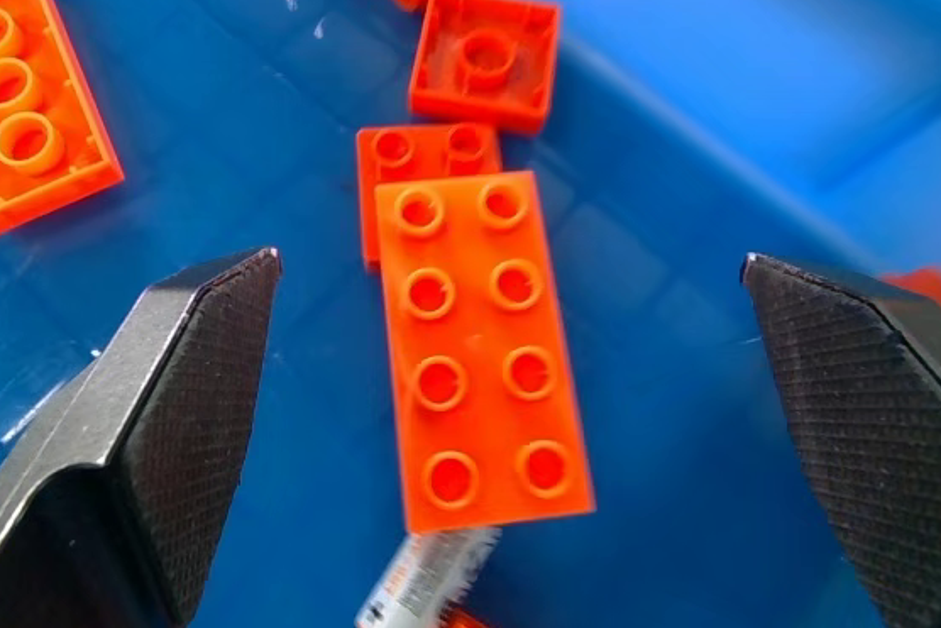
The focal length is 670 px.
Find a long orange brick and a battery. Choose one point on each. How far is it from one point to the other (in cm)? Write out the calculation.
Long orange brick: at (476, 347), depth ≈ 11.8 cm
Battery: at (425, 581), depth ≈ 11.7 cm
Offset across the image ≈ 4.2 cm
Depth offset = 11.8 − 11.7 = 0.1 cm
Distance = √(offset across the image² + depth offset²) = √(4.2² + 0.1²) = 4.2 cm
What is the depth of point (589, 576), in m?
0.127
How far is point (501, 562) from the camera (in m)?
0.127
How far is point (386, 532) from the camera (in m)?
0.130
